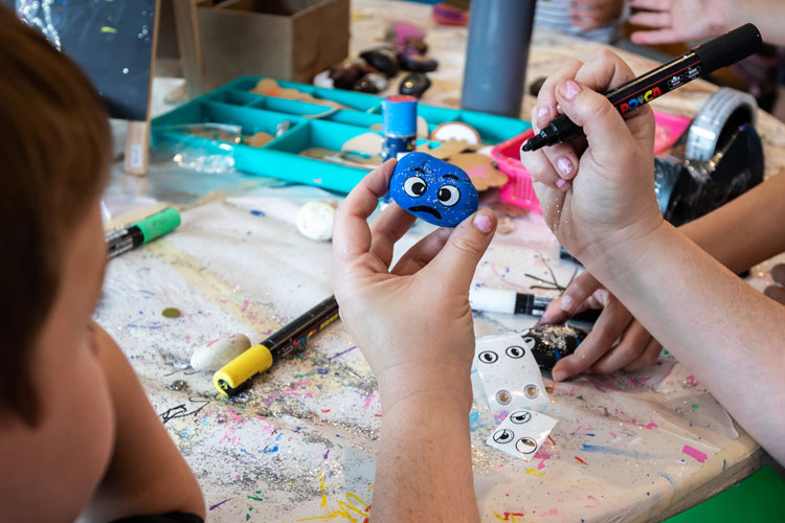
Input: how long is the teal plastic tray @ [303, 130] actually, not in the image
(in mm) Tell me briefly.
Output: I'd say 332 mm.
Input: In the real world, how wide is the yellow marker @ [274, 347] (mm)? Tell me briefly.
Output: About 14 mm across.
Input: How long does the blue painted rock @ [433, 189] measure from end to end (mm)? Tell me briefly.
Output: About 50 mm.
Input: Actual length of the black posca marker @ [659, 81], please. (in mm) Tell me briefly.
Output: I'd say 154 mm.
